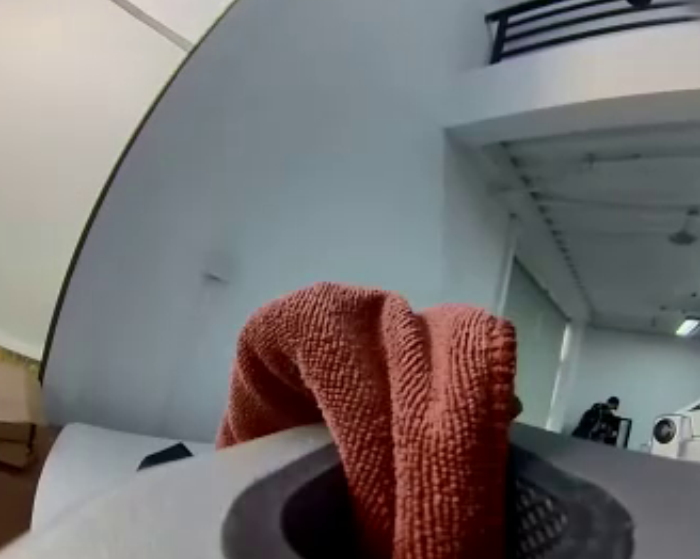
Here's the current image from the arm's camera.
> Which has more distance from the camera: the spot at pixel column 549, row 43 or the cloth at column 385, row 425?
the spot at pixel column 549, row 43
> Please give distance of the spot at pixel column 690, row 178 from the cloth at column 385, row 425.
around 244.0 centimeters
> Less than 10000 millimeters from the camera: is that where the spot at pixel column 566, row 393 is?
yes
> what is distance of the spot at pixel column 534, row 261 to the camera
around 288.9 centimeters
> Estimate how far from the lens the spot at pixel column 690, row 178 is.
around 123.7 centimeters
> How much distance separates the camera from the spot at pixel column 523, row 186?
around 207.4 centimeters
